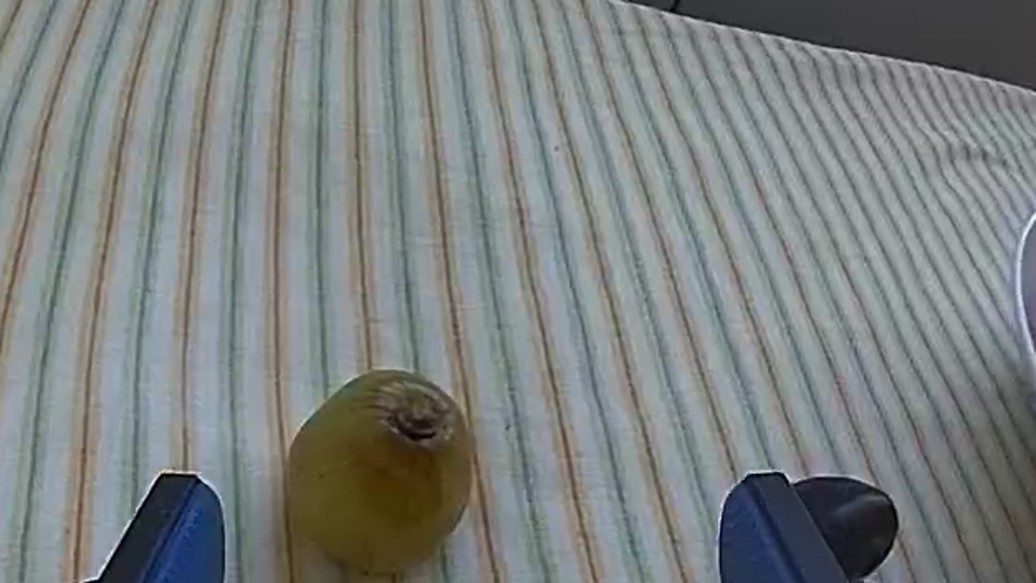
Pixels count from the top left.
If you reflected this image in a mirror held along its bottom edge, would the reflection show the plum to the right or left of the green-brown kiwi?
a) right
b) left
a)
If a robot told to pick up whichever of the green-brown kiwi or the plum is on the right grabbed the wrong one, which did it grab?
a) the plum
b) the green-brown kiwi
b)
